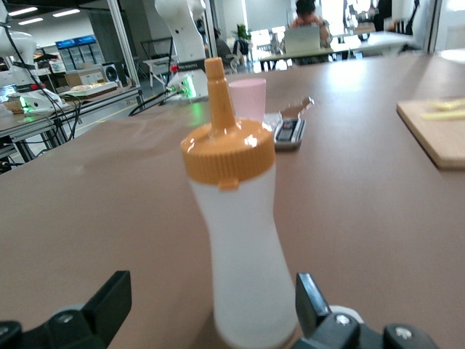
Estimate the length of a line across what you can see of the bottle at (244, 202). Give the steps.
Physical span ≈ 3.7 cm
Edge pixels: (199, 209), (274, 199)
Span in pixels = √((274 − 199)² + (209 − 199)²) = 76 px
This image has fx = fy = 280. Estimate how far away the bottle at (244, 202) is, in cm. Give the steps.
Distance from the camera = focal length × physical span ÷ span in pixels = 280 × 3.7 ÷ 76 = 13.6 cm
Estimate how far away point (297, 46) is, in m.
2.522
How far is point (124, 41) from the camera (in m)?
1.872
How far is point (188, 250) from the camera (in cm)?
31.6
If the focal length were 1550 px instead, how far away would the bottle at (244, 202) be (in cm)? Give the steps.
Distance from the camera = focal length × physical span ÷ span in pixels = 1550 × 3.7 ÷ 76 = 75.5 cm
